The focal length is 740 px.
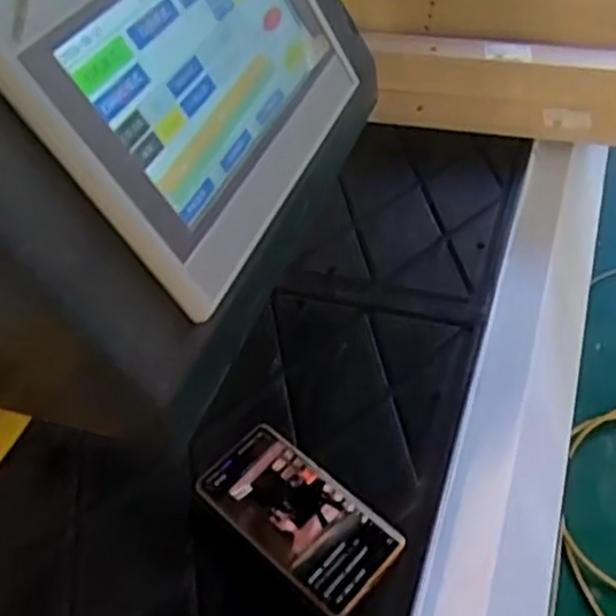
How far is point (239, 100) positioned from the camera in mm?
356

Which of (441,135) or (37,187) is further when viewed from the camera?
(441,135)

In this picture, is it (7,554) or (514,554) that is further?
(514,554)

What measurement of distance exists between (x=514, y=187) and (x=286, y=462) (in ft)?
1.453

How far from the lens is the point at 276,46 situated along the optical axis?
38.2cm

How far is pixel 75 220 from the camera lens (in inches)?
11.28

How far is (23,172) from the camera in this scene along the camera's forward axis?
0.274 meters

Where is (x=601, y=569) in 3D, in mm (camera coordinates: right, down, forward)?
(549, 487, 1378)

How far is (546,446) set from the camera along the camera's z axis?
810mm

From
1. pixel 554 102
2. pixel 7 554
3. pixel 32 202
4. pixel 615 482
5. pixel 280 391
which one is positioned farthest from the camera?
pixel 615 482

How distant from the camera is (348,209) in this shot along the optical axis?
817 mm

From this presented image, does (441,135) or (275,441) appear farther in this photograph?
(441,135)

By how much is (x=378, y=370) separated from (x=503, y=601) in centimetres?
25.6

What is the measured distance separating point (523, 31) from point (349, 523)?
729mm

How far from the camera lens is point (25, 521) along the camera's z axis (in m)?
0.630

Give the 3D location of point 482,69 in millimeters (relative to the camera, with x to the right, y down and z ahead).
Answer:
(219, -302, 901)

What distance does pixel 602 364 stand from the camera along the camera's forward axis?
65.06 inches

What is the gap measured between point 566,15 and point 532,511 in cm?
65.8

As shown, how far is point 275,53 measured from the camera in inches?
15.00

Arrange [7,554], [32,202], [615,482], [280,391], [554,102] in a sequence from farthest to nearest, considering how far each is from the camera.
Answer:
[615,482] > [554,102] > [280,391] > [7,554] > [32,202]

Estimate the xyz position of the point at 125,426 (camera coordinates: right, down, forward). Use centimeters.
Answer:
(-7.5, 4.9, 33.5)

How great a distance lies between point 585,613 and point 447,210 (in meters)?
0.885

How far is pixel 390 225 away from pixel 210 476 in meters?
0.334
